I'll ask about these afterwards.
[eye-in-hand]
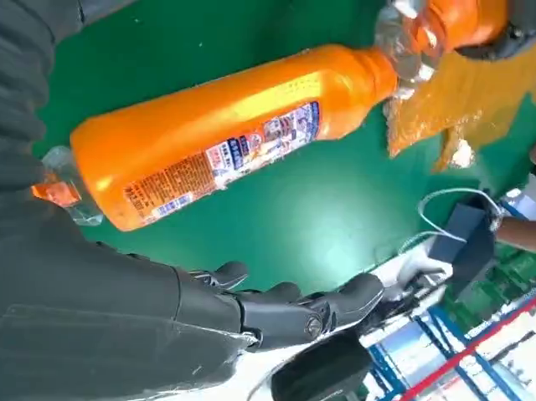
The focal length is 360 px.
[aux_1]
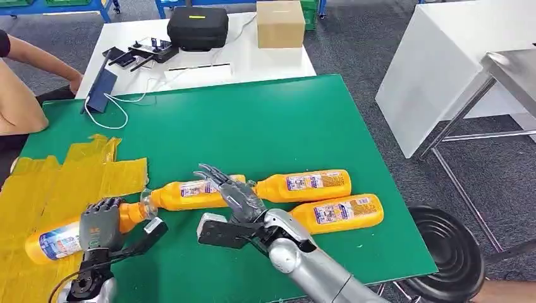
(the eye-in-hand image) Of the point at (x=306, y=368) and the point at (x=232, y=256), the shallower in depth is the point at (x=232, y=256).
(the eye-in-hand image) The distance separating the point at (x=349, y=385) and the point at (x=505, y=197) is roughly 70.0 centimetres.
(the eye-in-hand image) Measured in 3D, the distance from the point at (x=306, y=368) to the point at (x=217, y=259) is 68.6 centimetres.
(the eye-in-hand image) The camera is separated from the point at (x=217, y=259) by 49.0 centimetres.
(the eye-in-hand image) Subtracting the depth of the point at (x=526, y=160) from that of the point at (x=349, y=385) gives 28.3 centimetres.
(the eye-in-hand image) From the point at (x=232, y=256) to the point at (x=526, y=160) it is 72.7 centimetres.
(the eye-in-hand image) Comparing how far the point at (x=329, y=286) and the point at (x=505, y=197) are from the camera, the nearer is the point at (x=329, y=286).
